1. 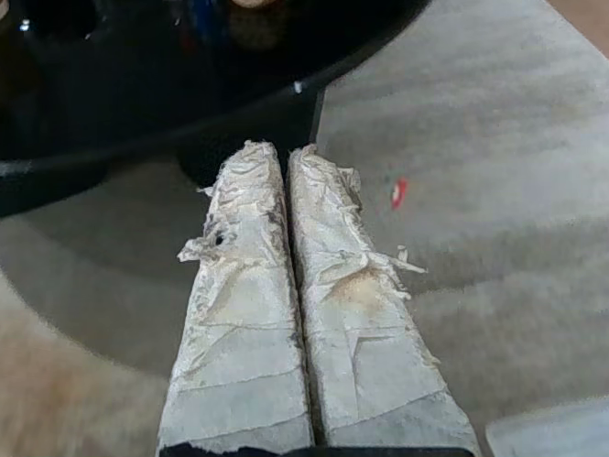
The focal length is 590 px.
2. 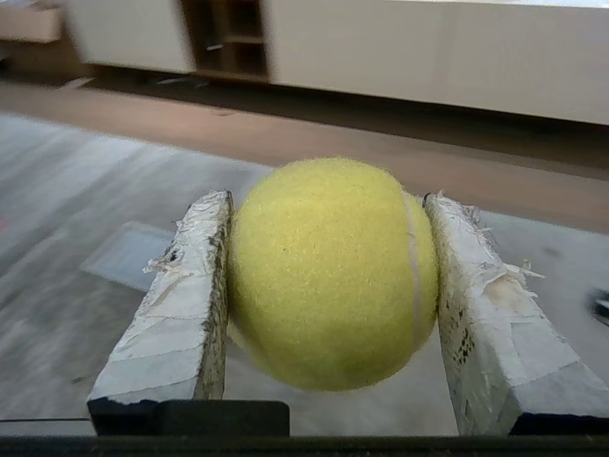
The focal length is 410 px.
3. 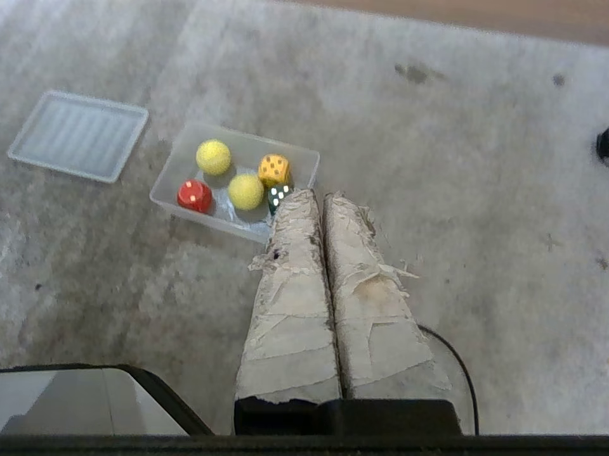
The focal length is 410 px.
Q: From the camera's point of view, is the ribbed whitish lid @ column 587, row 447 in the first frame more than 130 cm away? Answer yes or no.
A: No.
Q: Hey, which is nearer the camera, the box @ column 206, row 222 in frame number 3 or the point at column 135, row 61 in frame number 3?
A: The box @ column 206, row 222 in frame number 3.
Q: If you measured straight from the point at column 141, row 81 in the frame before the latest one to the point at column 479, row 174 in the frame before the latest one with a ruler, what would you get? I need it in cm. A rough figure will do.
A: 153 cm.
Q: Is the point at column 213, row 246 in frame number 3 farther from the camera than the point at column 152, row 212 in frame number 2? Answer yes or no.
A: No.
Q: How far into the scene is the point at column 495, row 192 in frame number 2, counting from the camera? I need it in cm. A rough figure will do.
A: 118 cm.
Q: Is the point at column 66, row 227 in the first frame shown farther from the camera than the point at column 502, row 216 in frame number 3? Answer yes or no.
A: Yes.
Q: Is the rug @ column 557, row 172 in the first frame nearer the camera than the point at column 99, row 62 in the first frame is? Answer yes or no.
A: No.
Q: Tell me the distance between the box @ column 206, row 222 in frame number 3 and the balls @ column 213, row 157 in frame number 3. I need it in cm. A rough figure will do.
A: 12 cm.
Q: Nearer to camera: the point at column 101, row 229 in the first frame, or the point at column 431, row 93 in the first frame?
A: The point at column 101, row 229 in the first frame.
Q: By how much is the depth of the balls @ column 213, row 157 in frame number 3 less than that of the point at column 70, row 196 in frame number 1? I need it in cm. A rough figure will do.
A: 25 cm.
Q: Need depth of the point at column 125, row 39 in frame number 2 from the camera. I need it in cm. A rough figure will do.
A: 168 cm.
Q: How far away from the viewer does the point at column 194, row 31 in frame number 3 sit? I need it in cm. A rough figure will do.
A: 97 cm.
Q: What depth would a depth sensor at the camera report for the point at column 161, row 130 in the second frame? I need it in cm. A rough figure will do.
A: 156 cm.
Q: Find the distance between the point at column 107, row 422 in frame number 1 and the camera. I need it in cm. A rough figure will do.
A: 76 cm.
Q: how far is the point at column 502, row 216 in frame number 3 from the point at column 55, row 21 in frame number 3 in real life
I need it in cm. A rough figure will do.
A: 115 cm.
